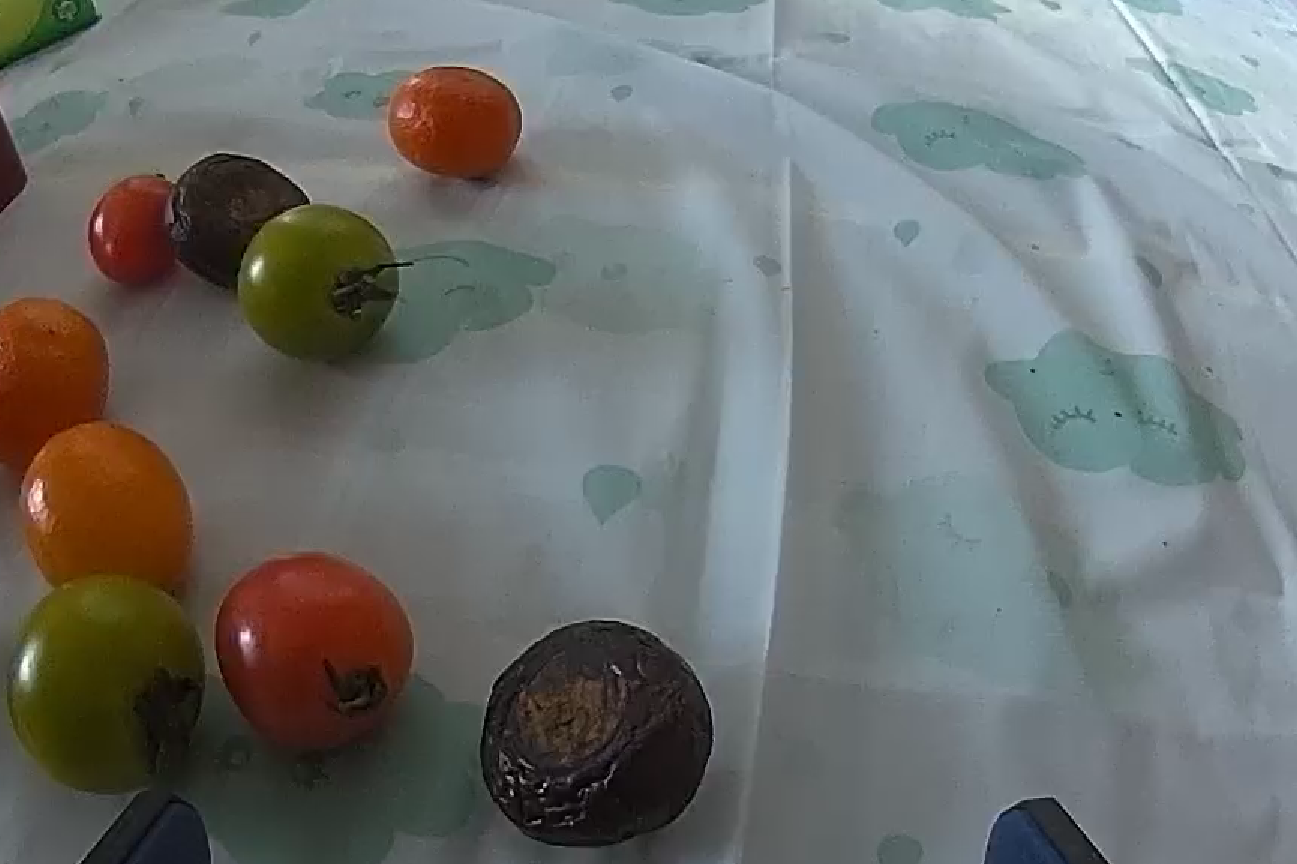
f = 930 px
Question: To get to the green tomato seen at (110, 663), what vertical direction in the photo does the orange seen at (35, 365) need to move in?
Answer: Down.

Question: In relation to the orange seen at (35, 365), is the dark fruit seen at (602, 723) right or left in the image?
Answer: Right.

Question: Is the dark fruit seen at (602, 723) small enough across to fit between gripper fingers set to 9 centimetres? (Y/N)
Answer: Y.

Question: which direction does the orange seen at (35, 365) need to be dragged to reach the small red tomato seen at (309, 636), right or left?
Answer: Right.

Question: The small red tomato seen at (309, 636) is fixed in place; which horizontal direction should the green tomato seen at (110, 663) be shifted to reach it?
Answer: Right.

